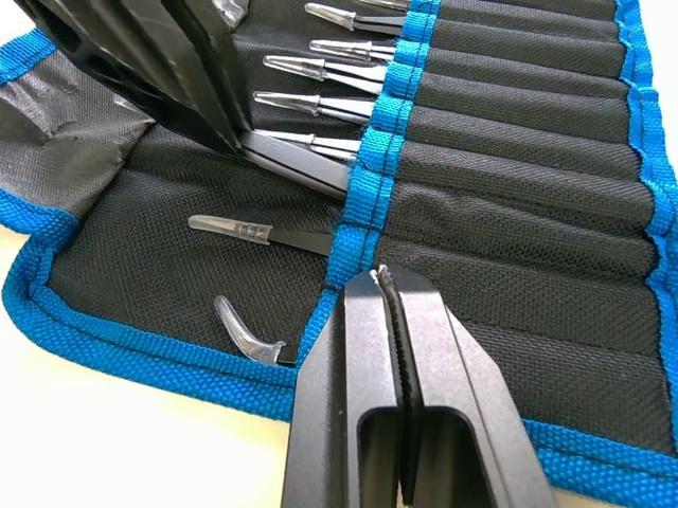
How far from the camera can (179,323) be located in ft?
0.350

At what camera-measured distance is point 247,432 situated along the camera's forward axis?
0.093 metres

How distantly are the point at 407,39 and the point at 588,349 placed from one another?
130 mm

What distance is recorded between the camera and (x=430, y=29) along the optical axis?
0.163m

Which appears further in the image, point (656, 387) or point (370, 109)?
point (370, 109)

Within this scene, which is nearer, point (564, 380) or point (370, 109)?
point (564, 380)

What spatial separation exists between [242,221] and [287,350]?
4.1cm

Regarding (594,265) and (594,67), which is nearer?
(594,265)

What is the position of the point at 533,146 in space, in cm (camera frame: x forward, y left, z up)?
(12.9, -6.1, 3.3)

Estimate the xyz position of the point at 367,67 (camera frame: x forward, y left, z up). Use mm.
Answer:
(155, -10, 69)

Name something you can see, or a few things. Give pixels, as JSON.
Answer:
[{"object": "blue band", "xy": [371, 195]}]

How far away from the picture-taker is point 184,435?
0.094 m

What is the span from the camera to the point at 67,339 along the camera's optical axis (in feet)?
0.338

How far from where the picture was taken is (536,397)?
0.091m

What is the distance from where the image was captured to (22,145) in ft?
0.437

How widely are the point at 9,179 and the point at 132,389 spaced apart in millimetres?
78

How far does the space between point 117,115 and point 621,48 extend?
191 mm

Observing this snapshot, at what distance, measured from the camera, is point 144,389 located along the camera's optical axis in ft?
0.323
